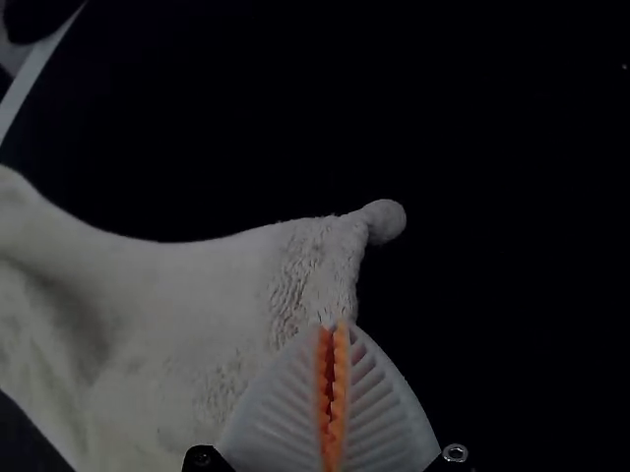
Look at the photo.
How far back from the lens is point x=25, y=442? Round it.

About 34 cm

Is point x=12, y=123 less than 40 cm away from where the picture was taken?

No

ok so point x=65, y=32 and point x=19, y=153, which one is further away from the camera in this shot

Point x=65, y=32

What's the distance between point x=25, y=442 and point x=19, y=153? Round it.

About 38 cm

What is the depth value of point x=22, y=64? Round it.

About 83 cm

Determine whether point x=12, y=131 or point x=144, y=238 is closer to the camera.

Point x=144, y=238

dist point x=144, y=238 to point x=12, y=131? Round it.

About 44 cm

